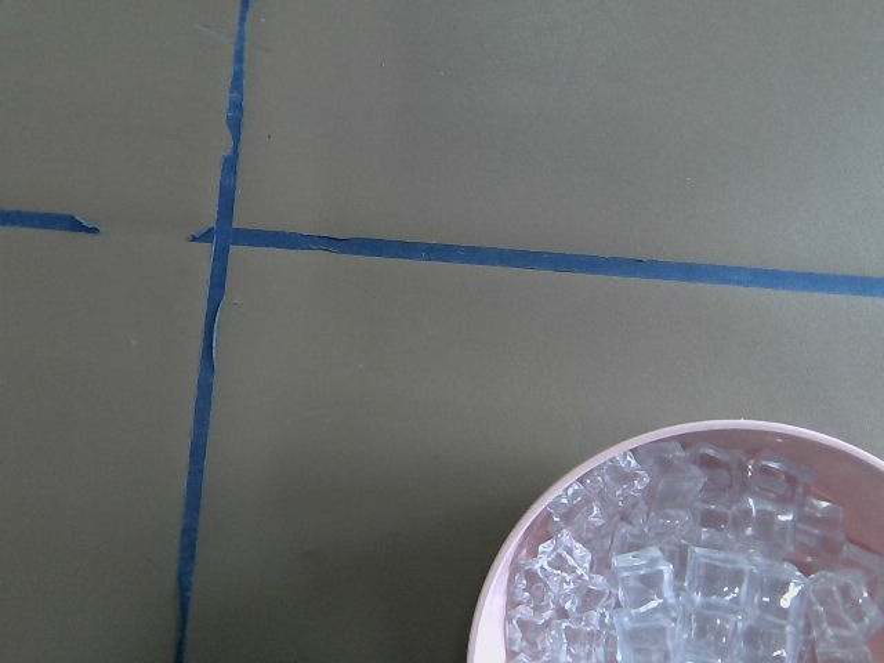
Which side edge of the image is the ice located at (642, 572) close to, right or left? Right
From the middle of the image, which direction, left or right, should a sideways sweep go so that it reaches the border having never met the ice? Left
